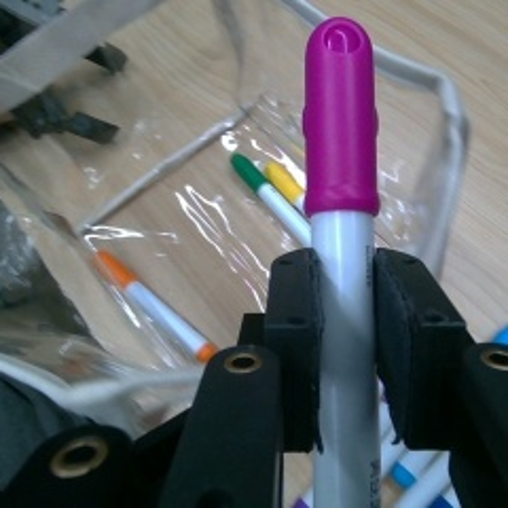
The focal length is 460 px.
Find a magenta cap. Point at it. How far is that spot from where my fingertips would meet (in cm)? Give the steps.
Where the fingertips would meet: at (340, 280), depth ≈ 11.2 cm
Magenta cap: at (341, 104), depth ≈ 11.1 cm
Ahead = object depth - fingertip depth = 11.1 - 11.2 = -0.1 cm
Right of the fingertips ≈ 0.0 cm
Down from the fingertips ≈ -4.3 cm
Distance = √(ahead² + right² + down²) = √((-0.1)² + 0.0² + (-4.3)²) = 4.3 cm
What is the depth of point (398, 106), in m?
0.433
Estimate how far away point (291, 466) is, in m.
0.304
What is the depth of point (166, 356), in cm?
34.0
